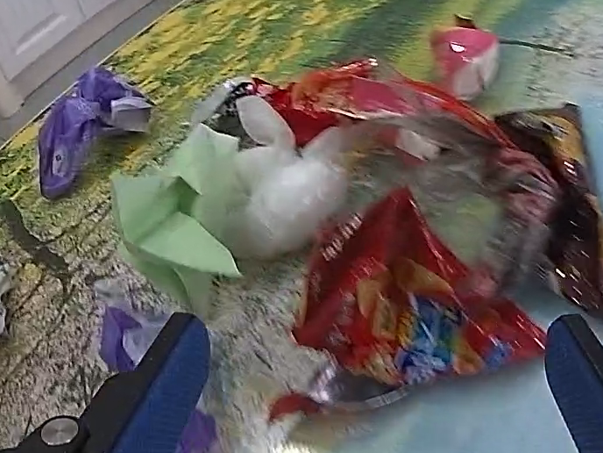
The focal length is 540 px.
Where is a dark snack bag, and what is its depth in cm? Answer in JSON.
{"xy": [578, 257], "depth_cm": 18.2}
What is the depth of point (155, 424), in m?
0.079
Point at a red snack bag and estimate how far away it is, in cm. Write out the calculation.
Pixel: (383, 305)
Edges: (351, 371), (463, 264)
Apparent size = √((463 − 351)² + (371 − 264)²) = 155 px
True size ≈ 5.1 cm
Distance from the camera = focal length × true size / apparent size = 540 × 5.1 / 155 = 17.8 cm
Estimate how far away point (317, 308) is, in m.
0.166
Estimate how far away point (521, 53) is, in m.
0.316
